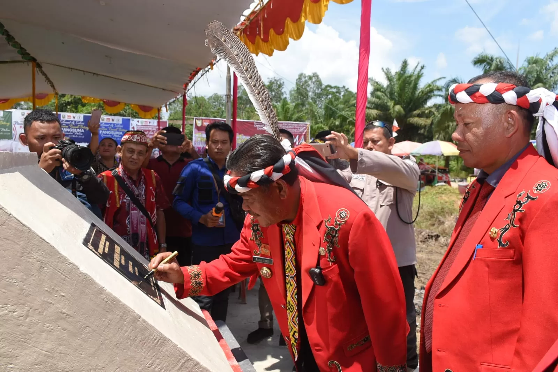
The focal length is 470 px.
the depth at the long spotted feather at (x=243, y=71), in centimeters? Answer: It's 189.7 cm away.
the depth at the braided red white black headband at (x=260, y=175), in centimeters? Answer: It's 159.5 cm away.
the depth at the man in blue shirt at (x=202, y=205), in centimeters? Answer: It's 316.3 cm away.
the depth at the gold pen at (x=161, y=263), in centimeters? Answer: It's 167.9 cm away.
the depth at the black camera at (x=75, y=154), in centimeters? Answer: It's 208.3 cm away.
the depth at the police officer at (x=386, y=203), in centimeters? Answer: It's 277.8 cm away.
